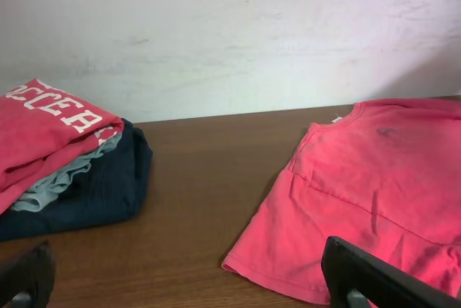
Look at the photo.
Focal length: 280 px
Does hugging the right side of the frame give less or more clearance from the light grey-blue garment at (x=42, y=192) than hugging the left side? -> more
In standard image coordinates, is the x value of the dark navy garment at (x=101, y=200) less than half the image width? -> yes
